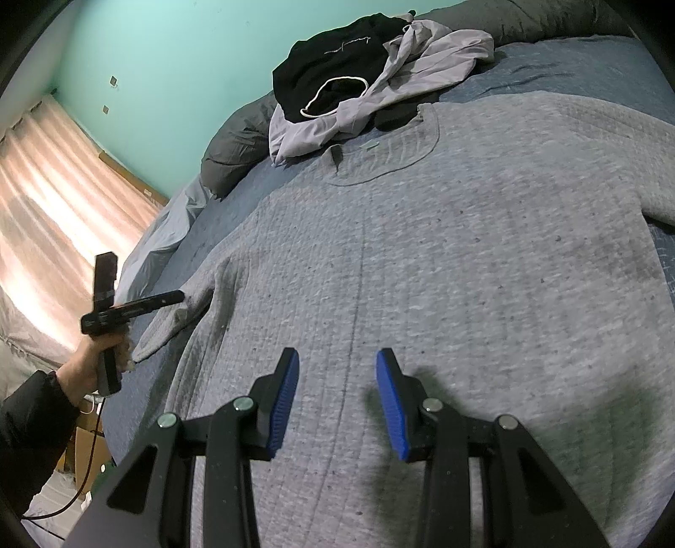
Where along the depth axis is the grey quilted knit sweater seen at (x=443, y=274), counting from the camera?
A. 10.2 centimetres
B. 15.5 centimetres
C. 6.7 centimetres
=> B.
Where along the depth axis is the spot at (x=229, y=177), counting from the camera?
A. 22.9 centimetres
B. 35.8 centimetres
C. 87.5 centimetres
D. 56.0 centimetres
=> C.
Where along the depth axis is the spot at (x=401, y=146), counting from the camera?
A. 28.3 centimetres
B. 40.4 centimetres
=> A.
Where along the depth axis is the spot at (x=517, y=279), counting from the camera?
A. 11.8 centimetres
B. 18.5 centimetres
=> A.
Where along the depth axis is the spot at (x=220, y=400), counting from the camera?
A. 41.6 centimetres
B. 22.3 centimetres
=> B.
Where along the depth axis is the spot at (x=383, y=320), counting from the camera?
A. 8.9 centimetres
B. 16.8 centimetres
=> B.
